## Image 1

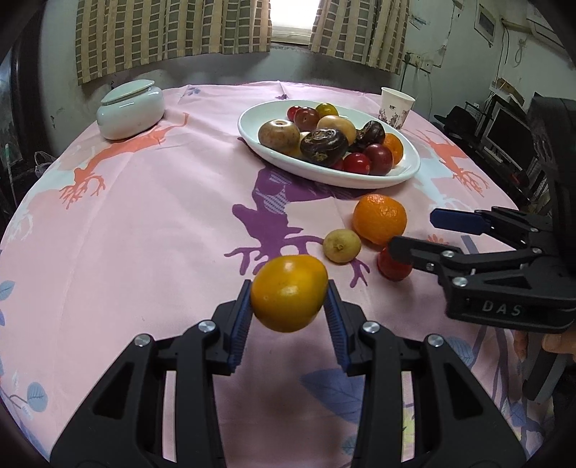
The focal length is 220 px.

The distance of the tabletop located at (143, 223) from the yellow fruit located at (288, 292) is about 15.7 cm.
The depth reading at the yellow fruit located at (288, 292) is 9.4 cm.
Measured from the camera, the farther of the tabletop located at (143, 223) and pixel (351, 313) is the tabletop located at (143, 223).
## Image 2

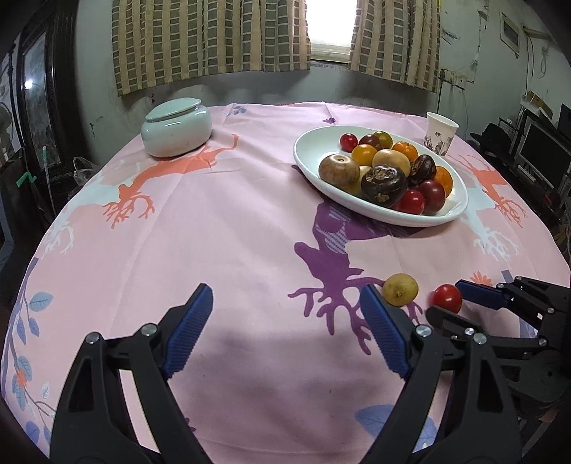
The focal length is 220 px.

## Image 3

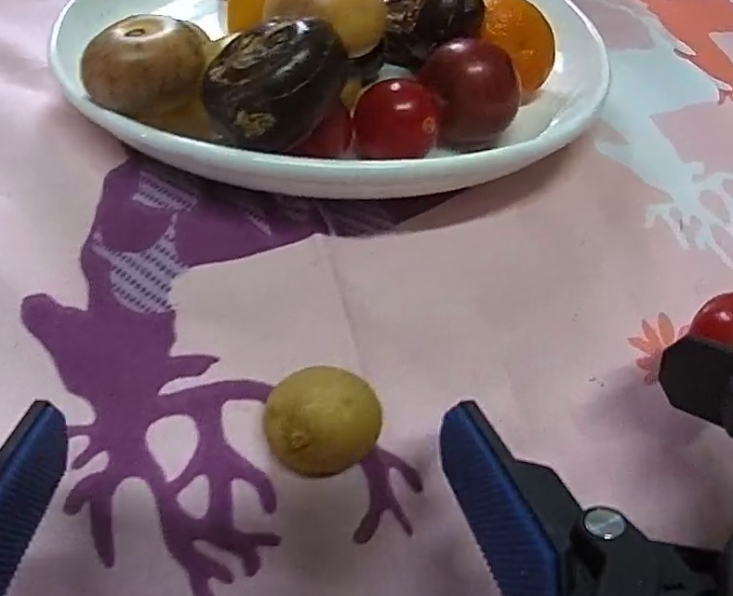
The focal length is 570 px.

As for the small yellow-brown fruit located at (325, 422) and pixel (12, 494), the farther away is the small yellow-brown fruit located at (325, 422).
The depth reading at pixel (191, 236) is 17.9 cm.
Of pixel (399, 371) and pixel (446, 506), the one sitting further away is pixel (399, 371).
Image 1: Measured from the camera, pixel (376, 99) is 52.5 cm away.
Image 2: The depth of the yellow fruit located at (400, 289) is 14.2 cm.
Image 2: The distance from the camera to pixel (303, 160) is 27.4 cm.
